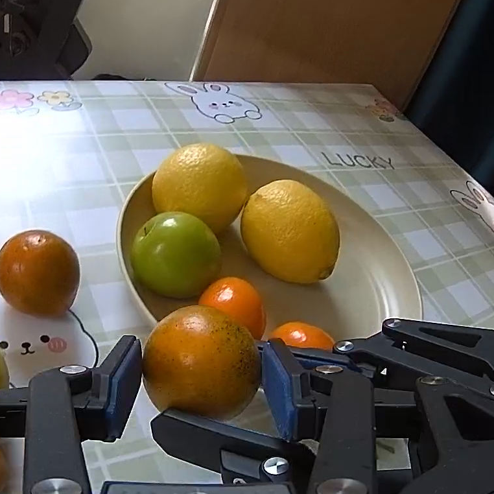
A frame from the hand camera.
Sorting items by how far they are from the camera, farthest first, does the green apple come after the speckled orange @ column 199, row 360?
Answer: no
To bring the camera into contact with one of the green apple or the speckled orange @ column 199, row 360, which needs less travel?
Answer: the speckled orange
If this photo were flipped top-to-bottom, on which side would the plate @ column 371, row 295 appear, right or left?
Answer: right
